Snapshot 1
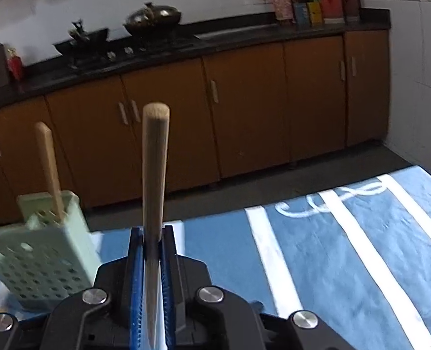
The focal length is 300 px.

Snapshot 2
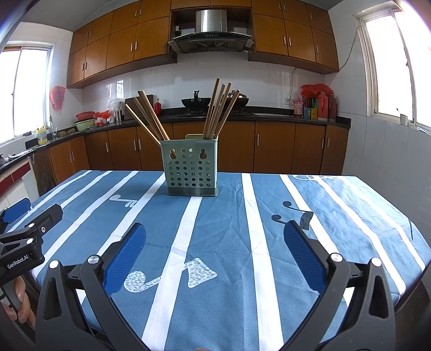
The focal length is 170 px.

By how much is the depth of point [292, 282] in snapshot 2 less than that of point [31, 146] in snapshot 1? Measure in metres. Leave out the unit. 1.10
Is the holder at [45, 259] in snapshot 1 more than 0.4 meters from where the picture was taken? no
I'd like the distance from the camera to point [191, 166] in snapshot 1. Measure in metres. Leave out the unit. 1.54
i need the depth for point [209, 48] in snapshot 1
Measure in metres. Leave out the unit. 1.27
